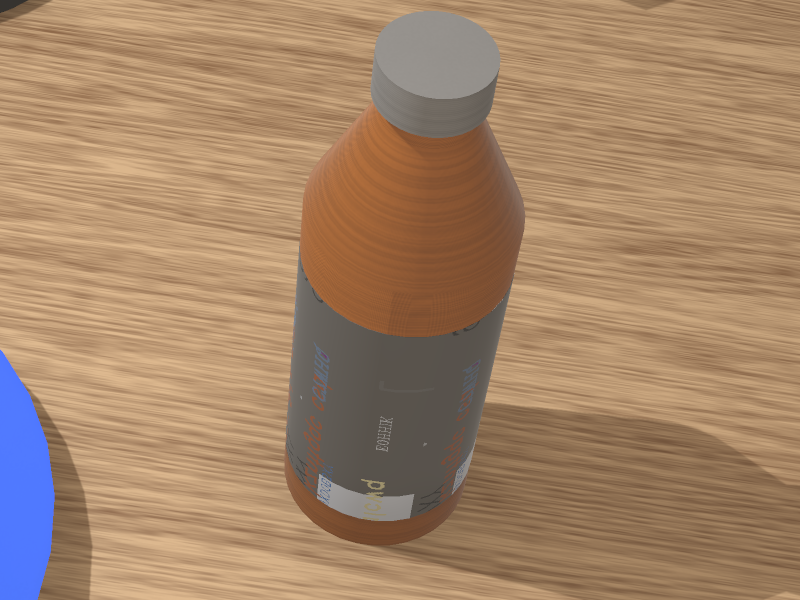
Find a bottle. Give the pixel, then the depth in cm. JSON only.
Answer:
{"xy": [402, 289], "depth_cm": 42.6}

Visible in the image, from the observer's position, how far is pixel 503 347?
0.58 m

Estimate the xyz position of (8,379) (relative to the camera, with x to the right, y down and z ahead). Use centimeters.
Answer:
(-12.1, 2.5, 52.3)

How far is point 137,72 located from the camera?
2.106ft

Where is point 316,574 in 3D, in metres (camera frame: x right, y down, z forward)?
(-0.026, 0.084, 0.517)

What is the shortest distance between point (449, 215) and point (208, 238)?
194 millimetres

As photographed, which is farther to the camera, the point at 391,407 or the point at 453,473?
the point at 453,473

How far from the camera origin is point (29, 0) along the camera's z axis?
66.1 cm

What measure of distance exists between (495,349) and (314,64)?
215 mm

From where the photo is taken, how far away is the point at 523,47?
0.67 metres

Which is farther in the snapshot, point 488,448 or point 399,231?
point 488,448

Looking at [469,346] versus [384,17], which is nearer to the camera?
[469,346]

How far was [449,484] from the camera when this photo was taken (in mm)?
513

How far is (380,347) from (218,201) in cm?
17.8

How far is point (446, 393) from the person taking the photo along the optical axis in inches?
18.34

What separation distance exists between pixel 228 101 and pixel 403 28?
0.24 m

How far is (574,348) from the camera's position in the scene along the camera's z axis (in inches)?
22.83

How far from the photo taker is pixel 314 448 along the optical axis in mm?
498
